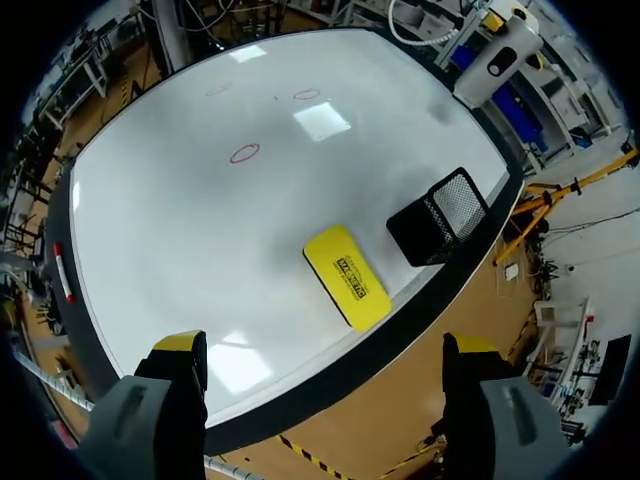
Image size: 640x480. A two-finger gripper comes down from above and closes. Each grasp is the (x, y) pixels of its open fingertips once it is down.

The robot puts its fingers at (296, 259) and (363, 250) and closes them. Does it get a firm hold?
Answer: Yes

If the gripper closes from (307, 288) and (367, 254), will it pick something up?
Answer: Yes

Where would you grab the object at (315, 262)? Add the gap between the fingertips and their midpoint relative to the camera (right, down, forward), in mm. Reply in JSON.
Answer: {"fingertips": [[317, 297], [370, 262]], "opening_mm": 71, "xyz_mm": [22, 39, 229]}

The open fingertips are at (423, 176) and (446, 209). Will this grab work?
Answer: Yes

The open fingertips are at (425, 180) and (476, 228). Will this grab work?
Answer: Yes

